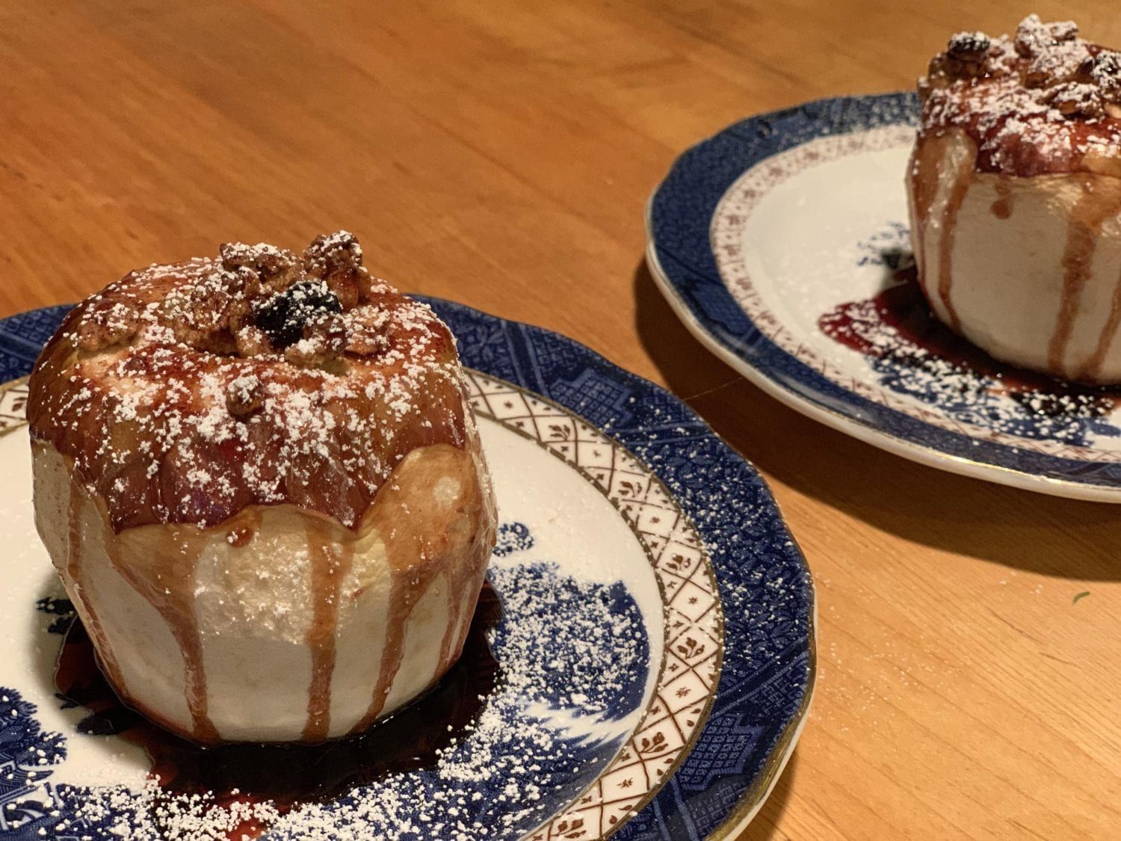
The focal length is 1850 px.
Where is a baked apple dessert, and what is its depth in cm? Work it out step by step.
Pixel: (261, 493)
Endpoints: (194, 259), (338, 735)
Size in the image = √((338 − 194)² + (735 − 259)²) = 497 px
Actual size ≈ 8.4 cm
Distance = focal length × actual size ÷ size in the image = 1850 × 8.4 ÷ 497 = 31.3 cm
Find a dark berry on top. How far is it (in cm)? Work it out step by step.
Pixel: (295, 312)
Endpoints: (261, 331), (332, 291)
Size in the image = √((332 − 261)² + (331 − 291)²) = 81 px
Actual size ≈ 1.4 cm
Distance = focal length × actual size ÷ size in the image = 1850 × 1.4 ÷ 81 = 32.0 cm
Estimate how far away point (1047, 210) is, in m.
0.42
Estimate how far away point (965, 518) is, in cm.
41.1
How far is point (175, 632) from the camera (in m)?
0.31
